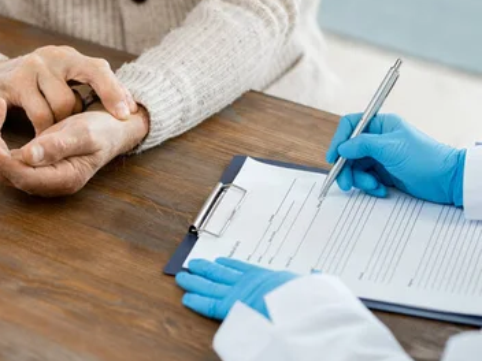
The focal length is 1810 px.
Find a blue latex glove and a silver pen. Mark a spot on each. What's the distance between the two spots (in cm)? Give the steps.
Blue latex glove: pixel (397, 160), depth ≈ 139.0 cm
Silver pen: pixel (363, 123), depth ≈ 141.3 cm
Difference in the image plane ≈ 3.7 cm
Depth difference = 141.3 - 139.0 = 2.3 cm
Straight-line distance = √(difference in the image plane² + depth difference²) = √(3.7² + 2.3²) = 4.4 cm
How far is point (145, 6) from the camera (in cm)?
175.2
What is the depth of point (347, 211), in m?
1.382
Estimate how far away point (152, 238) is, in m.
1.343
